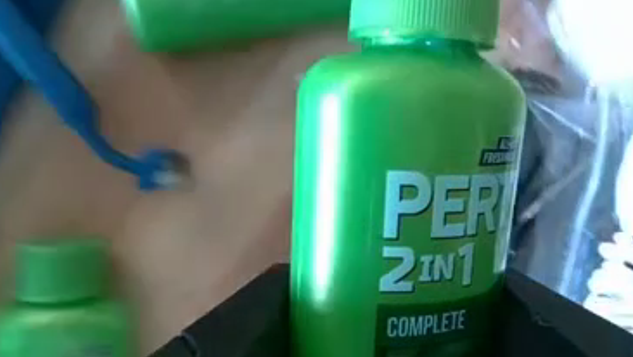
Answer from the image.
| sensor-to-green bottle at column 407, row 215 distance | 79 mm. |
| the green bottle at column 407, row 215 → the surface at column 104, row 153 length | 108 mm. |
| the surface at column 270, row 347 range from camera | 83 mm. |
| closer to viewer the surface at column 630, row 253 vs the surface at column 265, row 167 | The surface at column 630, row 253. |
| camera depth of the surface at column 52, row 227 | 174 mm. |
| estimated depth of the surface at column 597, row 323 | 77 mm. |
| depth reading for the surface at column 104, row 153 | 158 mm. |
